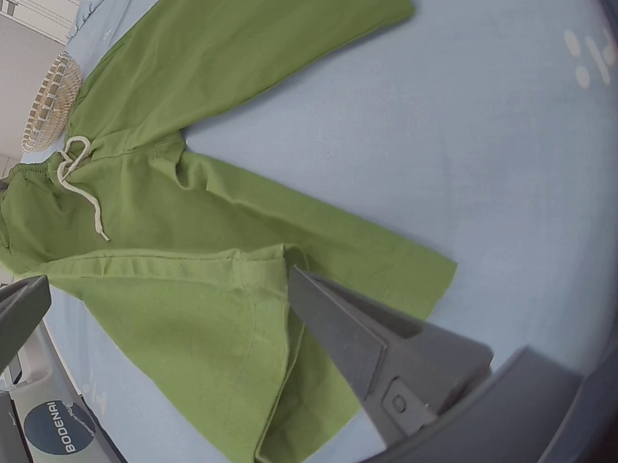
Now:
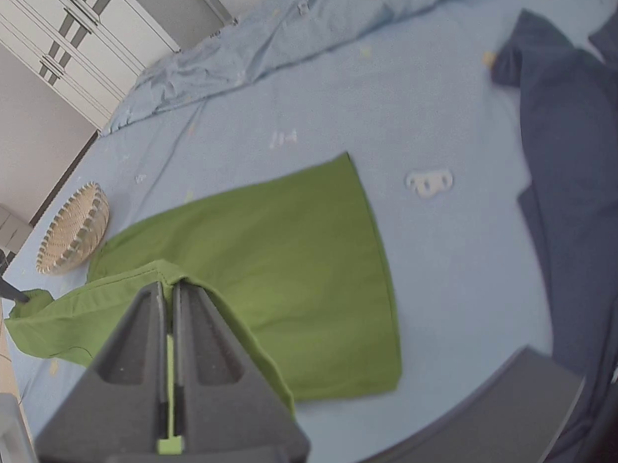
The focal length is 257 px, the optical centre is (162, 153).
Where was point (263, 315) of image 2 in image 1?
[228, 32]
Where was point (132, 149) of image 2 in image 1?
[97, 23]
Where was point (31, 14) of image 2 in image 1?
out of view
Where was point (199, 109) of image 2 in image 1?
out of view
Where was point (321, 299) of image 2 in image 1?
out of view
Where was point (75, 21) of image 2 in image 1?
out of view
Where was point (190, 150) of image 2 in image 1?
out of view
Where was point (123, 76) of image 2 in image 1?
out of view
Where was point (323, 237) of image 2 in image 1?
out of view
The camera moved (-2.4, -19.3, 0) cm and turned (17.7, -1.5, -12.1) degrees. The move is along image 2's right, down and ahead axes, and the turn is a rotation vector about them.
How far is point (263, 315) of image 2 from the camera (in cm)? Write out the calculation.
Same point in image 1: (228, 32)
Lens distortion: too large to triangulate
Estimated depth ≈ 23.1 cm
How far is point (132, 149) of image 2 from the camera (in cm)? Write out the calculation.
Same point in image 1: (97, 23)
Lens distortion: too large to triangulate
Estimated depth ≈ 90.6 cm
